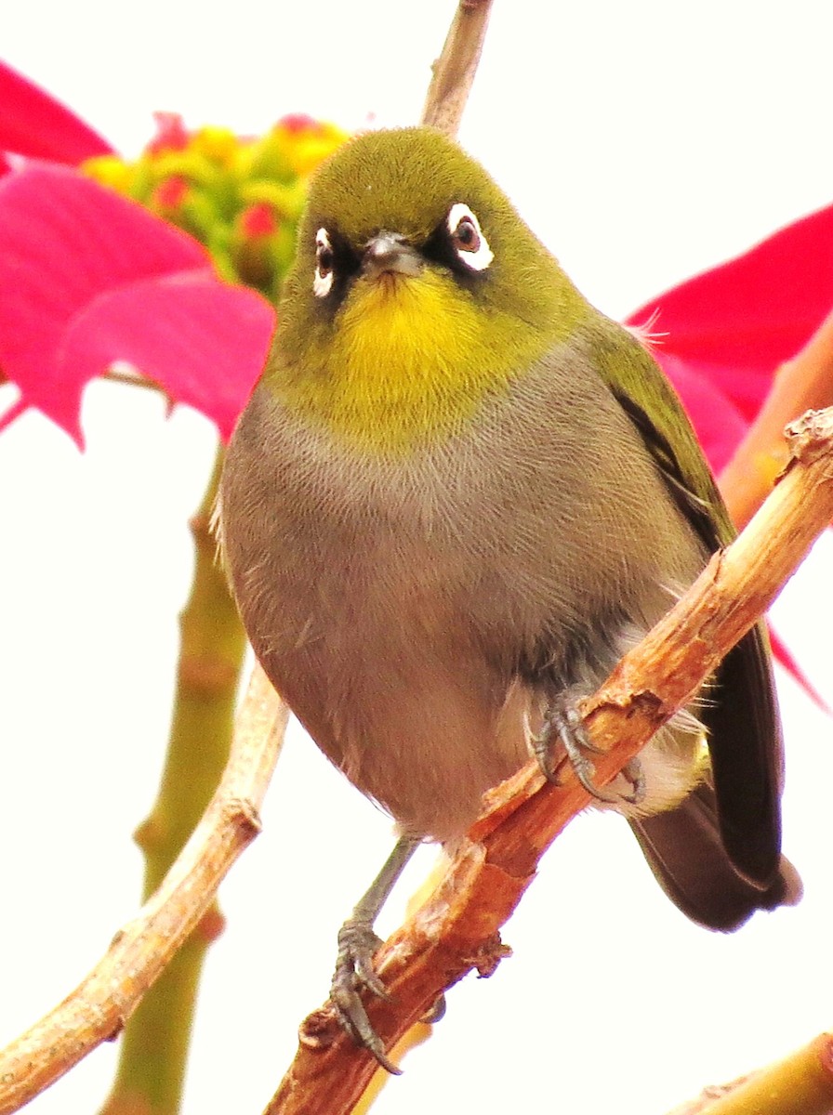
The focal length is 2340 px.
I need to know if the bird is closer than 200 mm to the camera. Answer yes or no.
no
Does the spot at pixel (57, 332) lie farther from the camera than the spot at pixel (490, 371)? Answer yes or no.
no
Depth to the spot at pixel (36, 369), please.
about 217 mm
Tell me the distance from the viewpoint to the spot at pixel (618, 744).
about 213 mm
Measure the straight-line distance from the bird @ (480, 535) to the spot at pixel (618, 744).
about 41 mm
